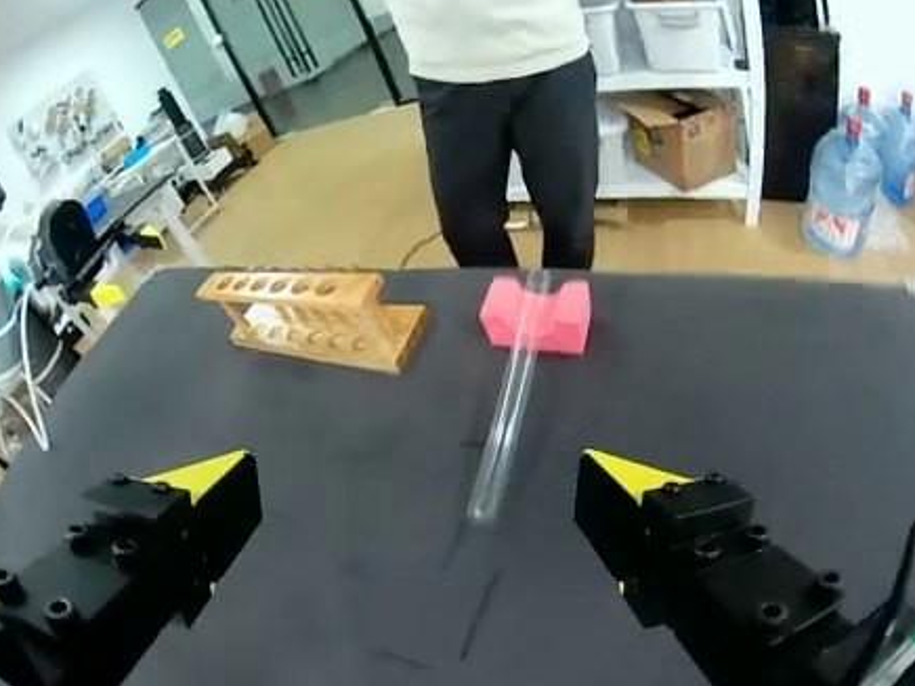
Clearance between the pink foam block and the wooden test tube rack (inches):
2.7
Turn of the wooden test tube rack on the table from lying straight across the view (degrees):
18
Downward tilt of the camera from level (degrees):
47
